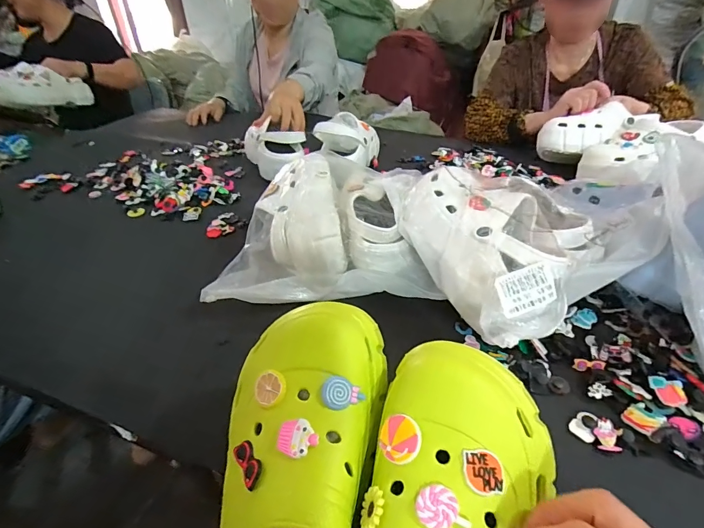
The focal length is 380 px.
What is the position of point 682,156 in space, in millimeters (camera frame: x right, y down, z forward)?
(318, -104, 362)

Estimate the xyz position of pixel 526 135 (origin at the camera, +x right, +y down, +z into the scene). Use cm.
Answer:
(41.4, -30.5, 89.3)

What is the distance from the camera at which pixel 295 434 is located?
23.7 cm

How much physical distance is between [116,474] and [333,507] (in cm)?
102.7

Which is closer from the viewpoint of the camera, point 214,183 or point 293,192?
point 293,192

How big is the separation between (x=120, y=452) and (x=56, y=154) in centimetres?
77.1

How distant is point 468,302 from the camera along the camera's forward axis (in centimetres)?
40.2

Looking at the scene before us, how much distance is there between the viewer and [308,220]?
0.499m

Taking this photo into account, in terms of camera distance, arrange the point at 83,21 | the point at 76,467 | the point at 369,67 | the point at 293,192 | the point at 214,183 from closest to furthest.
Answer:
1. the point at 293,192
2. the point at 214,183
3. the point at 76,467
4. the point at 83,21
5. the point at 369,67

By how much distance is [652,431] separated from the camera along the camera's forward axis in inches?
13.20

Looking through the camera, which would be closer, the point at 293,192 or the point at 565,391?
the point at 565,391

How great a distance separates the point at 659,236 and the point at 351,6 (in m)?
2.601

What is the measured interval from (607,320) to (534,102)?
801 mm

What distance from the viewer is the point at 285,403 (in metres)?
0.252

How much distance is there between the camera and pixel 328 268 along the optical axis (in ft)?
1.619

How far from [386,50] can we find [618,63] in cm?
155.5

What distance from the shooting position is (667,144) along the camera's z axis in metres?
0.366

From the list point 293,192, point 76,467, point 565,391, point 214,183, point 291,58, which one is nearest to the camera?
point 565,391

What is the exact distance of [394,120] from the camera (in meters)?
1.803

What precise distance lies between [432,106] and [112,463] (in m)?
2.316

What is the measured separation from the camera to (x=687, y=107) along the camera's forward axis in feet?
2.865

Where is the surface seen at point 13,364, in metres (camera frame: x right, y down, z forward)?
(-0.714, 0.211, 0.793)

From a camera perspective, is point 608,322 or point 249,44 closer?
point 608,322
